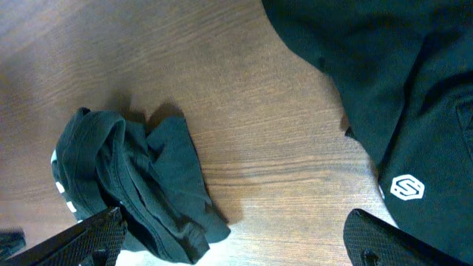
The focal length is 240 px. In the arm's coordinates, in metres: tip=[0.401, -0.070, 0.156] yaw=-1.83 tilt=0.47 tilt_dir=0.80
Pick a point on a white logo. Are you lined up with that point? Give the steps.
White logo: pixel (408, 188)
Going straight down, the gripper lands at: (301, 137)
Gap right in the image ≈ 0.091 m
Gap up in the image ≈ -0.030 m
Image right, in the arm's axes = (cos(yaw), sin(yaw)) = (cos(-1.83), sin(-1.83)) = (-0.256, -0.967)
Image up, in the arm's axes = (-sin(yaw), cos(yaw)) = (0.967, -0.256)
Move = gap right * image right + gap up * image up = 0.091 * (-0.256, -0.967) + (-0.030) * (0.967, -0.256) = (-0.052, -0.080) m
New position = tip + move = (0.401, -0.070) + (-0.052, -0.080) = (0.349, -0.150) m
Length of the move = sqrt((-0.052)^2 + (-0.080)^2) = 0.095 m
Lined up (within 0.02 m)? 0.095 >= 0.02, so no
